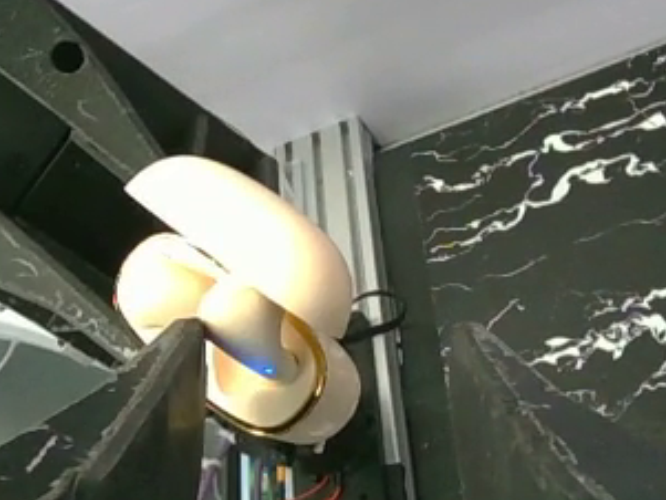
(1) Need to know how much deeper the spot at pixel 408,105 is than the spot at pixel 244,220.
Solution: Something like 649 millimetres.
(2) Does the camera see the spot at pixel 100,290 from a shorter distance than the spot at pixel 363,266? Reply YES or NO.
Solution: YES
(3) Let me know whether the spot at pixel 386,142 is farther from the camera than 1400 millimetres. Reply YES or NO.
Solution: NO
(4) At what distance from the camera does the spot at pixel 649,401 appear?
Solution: The spot at pixel 649,401 sits about 553 millimetres away.
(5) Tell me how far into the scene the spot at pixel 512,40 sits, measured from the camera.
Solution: Somewhere near 739 millimetres.
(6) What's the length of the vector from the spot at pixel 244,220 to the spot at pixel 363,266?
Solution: They're about 563 millimetres apart.
